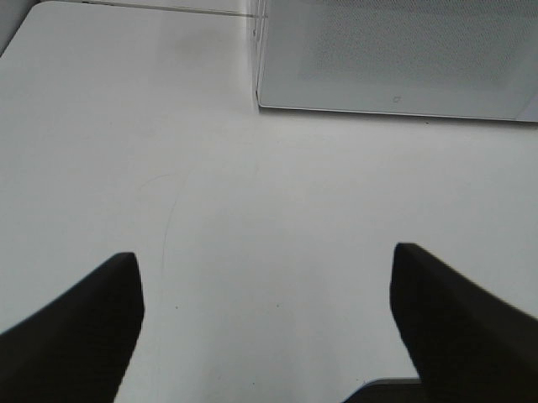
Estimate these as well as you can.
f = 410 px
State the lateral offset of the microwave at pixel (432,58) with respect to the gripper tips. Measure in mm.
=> Right: 187 millimetres
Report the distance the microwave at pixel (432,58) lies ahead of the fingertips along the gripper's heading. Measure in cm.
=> 37.4 centimetres
